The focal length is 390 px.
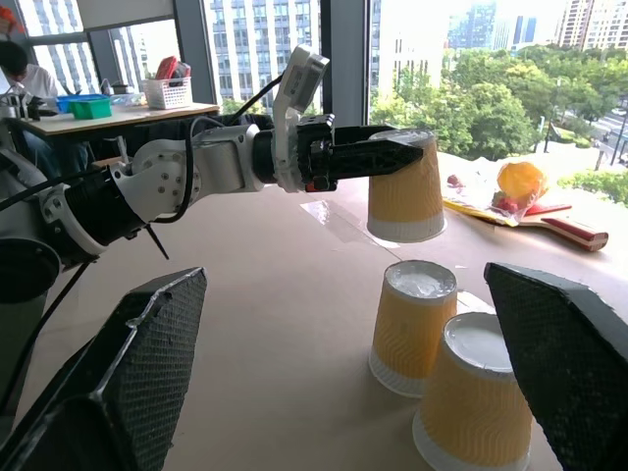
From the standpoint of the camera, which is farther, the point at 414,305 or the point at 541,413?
the point at 414,305

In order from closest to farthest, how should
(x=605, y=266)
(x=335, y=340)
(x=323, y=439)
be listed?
(x=323, y=439), (x=335, y=340), (x=605, y=266)

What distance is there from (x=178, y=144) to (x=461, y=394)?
28.3 centimetres

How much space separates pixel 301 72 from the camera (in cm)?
28.5

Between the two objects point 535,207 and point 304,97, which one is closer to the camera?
point 304,97

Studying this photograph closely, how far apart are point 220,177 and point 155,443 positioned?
0.936ft

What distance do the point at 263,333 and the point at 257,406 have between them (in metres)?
0.083

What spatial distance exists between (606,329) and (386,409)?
0.243 meters

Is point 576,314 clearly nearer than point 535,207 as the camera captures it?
Yes

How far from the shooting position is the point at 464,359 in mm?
214

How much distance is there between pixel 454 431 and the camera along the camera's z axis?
0.228 metres

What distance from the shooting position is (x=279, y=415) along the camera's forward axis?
0.285m

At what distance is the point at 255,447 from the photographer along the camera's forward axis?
0.263m

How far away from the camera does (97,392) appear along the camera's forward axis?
0.056 m

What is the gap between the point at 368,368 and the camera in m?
0.318

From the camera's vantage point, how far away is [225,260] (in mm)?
494

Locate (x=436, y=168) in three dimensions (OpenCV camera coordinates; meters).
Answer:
(0.100, -0.055, 0.304)

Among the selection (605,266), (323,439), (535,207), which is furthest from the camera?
(535,207)

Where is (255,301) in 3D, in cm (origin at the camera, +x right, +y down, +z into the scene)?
(-5.5, 6.7, 41.1)

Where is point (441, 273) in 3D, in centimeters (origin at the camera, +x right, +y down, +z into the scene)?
(9.7, 2.6, 28.4)

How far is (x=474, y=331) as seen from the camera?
0.763 feet

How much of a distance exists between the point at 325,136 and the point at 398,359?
0.180 m

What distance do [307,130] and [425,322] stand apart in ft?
0.558
